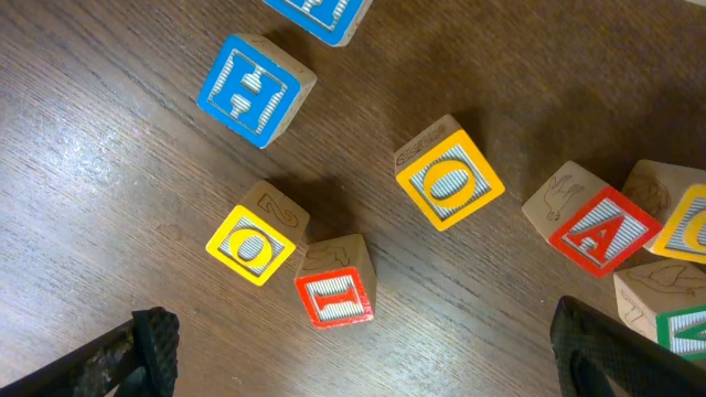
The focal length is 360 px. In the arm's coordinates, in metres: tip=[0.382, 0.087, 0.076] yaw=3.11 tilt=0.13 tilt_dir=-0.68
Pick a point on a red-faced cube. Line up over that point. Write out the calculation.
Red-faced cube: pixel (334, 280)
Where the gripper would land: (370, 205)
Gap right in the picture ≈ -0.013 m
Gap up in the picture ≈ -0.024 m
Picture right, in the arm's axes = (cos(yaw), sin(yaw)) = (cos(3.11), sin(3.11)) = (-1.000, 0.032)
Picture up, in the arm's axes = (-sin(yaw), cos(yaw)) = (-0.032, -1.000)
Move = gap right × picture right + gap up × picture up = -0.013 × (-1.000, 0.032) + (-0.024) × (-0.032, -1.000) = (0.014, 0.024) m
Target = tip + move = (0.382, 0.087) + (0.014, 0.024) = (0.396, 0.111) m
Length of the move = √(0.014² + 0.024²) = 0.028 m
Lined up already (within 0.02 m)? 0.028 ≥ 0.02, so no
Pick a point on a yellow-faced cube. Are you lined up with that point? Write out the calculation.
Yellow-faced cube: pixel (447, 178)
Where the gripper would land: (370, 205)
Gap right in the picture ≈ 0.029 m
Gap up in the picture ≈ 0.025 m
Picture right, in the arm's axes = (cos(yaw), sin(yaw)) = (cos(3.11), sin(3.11)) = (-1.000, 0.032)
Picture up, in the arm's axes = (-sin(yaw), cos(yaw)) = (-0.032, -1.000)
Move = gap right × picture right + gap up × picture up = 0.029 × (-1.000, 0.032) + 0.025 × (-0.032, -1.000) = (-0.030, -0.024) m
Target = tip + move = (0.382, 0.087) + (-0.030, -0.024) = (0.352, 0.063) m
Length of the move = √((-0.030)² + (-0.024)²) = 0.038 m
Lined up (within 0.02 m)? 0.038 ≥ 0.02, so no
